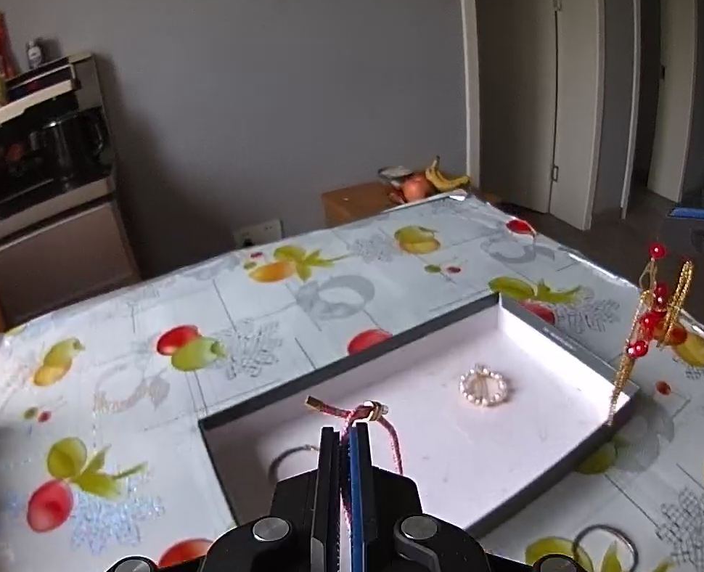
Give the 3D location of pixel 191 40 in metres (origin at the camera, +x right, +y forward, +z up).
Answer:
(-0.474, 1.146, 0.755)

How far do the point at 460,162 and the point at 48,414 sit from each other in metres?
1.715

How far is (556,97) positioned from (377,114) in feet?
4.199

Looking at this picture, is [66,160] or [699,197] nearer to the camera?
[66,160]

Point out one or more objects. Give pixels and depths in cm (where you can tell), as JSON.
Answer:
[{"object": "black tray", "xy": [467, 457], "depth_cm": 30.1}, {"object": "red-bead gold ornament", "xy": [648, 317]}]

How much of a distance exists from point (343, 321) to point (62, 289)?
85.9 centimetres

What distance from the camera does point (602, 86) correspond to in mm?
1885

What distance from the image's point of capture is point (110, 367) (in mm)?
429

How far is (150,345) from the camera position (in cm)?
45.9

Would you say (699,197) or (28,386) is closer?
(28,386)

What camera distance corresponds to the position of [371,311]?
0.475m

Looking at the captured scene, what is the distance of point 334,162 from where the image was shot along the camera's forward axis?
154.0 centimetres

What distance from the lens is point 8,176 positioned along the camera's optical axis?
3.292 feet

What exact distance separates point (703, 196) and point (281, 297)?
3.684 m

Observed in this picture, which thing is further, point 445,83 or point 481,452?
point 445,83

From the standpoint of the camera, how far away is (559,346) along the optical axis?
356mm

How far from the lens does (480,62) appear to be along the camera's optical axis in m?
2.002

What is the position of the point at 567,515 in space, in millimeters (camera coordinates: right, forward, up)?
(148, 249, -152)
